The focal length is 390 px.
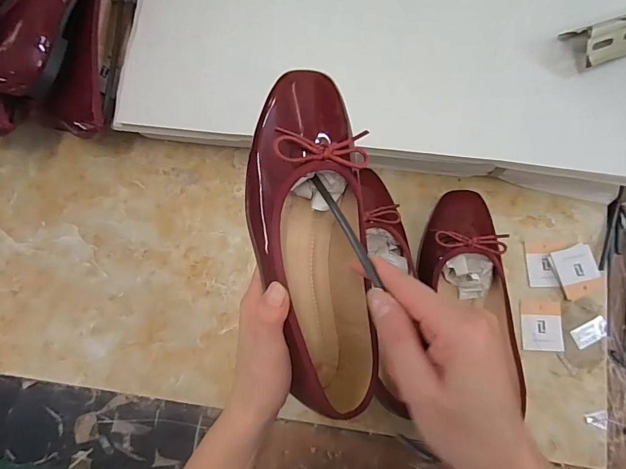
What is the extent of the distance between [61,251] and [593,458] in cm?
60.4

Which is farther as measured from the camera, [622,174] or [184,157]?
[184,157]

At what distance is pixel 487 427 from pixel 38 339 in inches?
17.89

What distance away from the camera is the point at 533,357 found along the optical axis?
0.404m

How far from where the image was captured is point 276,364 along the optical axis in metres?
0.269

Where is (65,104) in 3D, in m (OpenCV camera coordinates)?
(-0.264, -0.139, 0.425)

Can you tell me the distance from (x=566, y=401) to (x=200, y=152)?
18.91 inches

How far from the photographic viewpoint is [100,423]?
427mm

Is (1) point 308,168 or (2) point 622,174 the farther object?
(2) point 622,174

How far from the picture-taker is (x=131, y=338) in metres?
0.430

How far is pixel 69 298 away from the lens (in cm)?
44.2

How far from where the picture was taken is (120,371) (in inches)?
16.79

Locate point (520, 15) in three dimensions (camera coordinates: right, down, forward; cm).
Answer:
(21.1, -22.1, 39.2)

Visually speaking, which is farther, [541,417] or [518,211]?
[518,211]

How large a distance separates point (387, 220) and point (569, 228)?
215 millimetres

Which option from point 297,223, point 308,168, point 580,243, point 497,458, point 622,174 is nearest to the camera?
point 497,458

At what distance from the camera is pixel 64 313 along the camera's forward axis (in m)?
0.439

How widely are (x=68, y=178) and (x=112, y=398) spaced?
259 millimetres

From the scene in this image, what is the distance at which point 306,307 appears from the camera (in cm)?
31.2

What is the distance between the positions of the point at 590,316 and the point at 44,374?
586 millimetres

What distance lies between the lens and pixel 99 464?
1.384 ft

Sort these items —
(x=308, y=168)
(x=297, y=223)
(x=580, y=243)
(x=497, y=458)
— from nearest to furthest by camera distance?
1. (x=497, y=458)
2. (x=308, y=168)
3. (x=297, y=223)
4. (x=580, y=243)

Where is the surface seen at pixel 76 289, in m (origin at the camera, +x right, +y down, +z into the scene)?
(-0.263, 0.061, 0.443)
